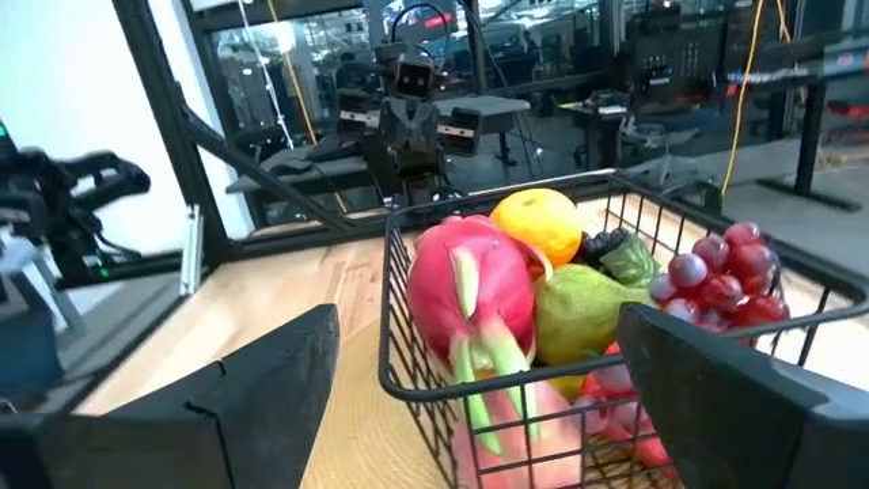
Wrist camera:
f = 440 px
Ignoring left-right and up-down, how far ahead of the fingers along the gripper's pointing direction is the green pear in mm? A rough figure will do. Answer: 167 mm
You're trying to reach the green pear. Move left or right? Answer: right
